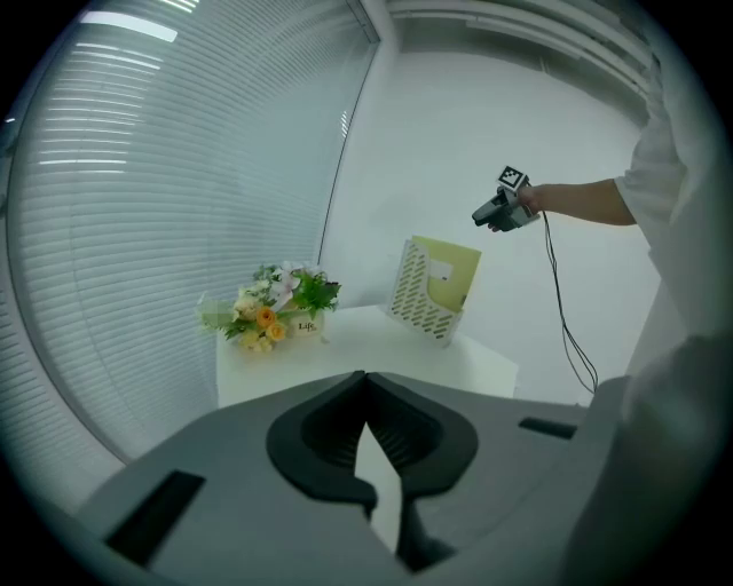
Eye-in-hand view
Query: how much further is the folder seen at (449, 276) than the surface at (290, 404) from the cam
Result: 47.3 cm
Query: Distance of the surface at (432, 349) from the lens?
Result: 52.6 cm
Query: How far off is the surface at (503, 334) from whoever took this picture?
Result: 78.2 cm
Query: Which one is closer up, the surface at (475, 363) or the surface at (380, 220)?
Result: the surface at (475, 363)
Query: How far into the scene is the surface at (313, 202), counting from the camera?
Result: 75.3 cm
